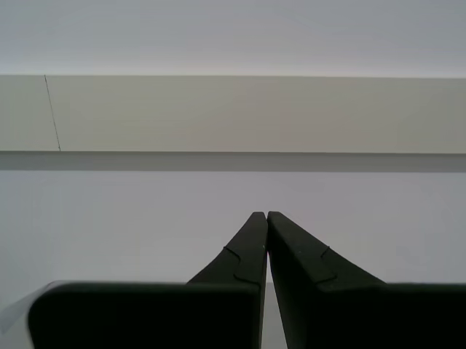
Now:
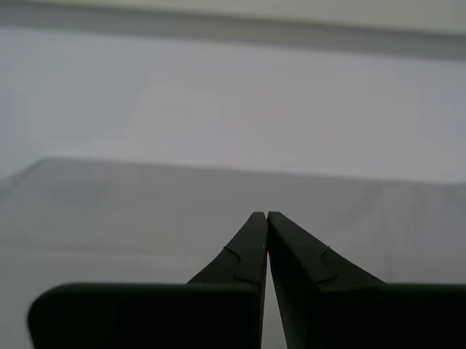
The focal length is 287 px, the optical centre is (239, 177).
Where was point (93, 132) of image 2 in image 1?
[103, 257]
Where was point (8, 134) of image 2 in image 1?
[22, 263]
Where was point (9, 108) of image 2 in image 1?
[28, 239]
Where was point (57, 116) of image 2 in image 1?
[71, 244]
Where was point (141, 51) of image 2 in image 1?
[151, 185]
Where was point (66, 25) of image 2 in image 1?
[90, 168]
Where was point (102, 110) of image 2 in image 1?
[113, 236]
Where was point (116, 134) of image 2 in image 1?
[124, 258]
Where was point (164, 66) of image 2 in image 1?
[171, 195]
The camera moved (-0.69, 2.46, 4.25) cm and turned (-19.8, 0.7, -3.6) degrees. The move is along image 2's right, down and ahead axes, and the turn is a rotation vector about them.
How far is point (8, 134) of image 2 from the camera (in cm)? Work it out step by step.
In image 1: (22, 263)
Lens distortion: small
With the camera's turn undone = (22, 263) rotated by (19.8, -0.7, 3.6) degrees = (22, 148)
Parallax in x = 22 − 8 = 14 px
Pixels from centre = 22 − 239 = -217 px
Depth = (focal length × move right − pixels from centre × move ahead) ÷ parallax = (287 × (-0.69) − (-217) × 4.25) ÷ 14 = (-198.03 − (-922.25)) ÷ 14 = 724.22 ÷ 14 = 51.7 cm
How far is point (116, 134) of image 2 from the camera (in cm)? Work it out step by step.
In image 1: (124, 258)
Lens distortion: small
With the camera's turn undone = (124, 258) rotated by (19.8, -0.7, 3.6) degrees = (122, 150)
Parallax in y = 150 − 134 = 16 px
Pixels from centre = 150 − 177 = -27 px
Depth = (focal length × move down − pixels from centre × move ahead) ÷ parallax = (287 × 2.46 − (-27) × 4.25) ÷ 16 = (706.02 − (-114.75)) ÷ 16 = 820.77 ÷ 16 = 51.3 cm
